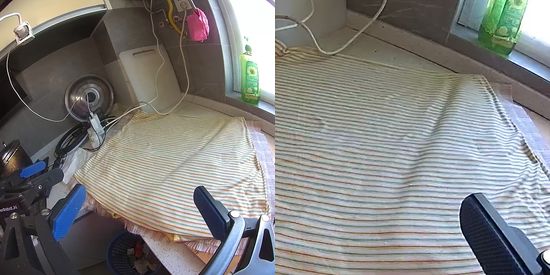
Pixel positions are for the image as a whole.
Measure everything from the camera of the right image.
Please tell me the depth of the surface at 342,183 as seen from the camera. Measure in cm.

Approx. 36.3 cm.

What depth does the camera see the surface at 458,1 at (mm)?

Approx. 652 mm.

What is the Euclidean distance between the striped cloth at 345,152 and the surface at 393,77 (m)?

Approx. 0.248 m.

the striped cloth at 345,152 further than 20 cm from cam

Yes.

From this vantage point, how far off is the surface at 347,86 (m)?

Approx. 0.524 m.

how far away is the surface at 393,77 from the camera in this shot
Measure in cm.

Approx. 59.6 cm.

